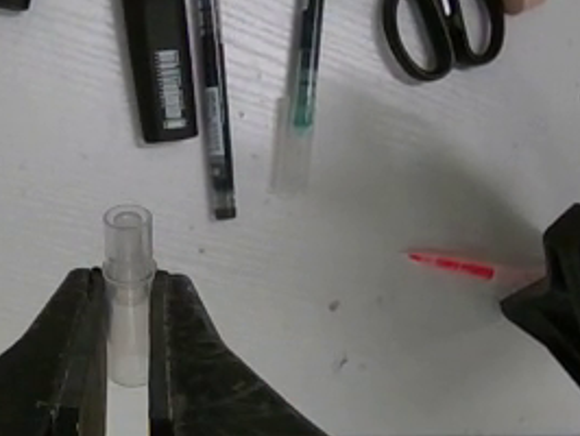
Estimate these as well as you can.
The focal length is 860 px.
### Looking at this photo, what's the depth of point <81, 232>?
Around 13.7 in.

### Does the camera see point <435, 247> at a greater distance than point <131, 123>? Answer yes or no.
Yes.

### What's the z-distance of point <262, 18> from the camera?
The depth is 15.0 in.

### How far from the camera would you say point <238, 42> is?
The depth is 14.8 in.

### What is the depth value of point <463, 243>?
Close to 17.0 in.

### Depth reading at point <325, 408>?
15.8 in.

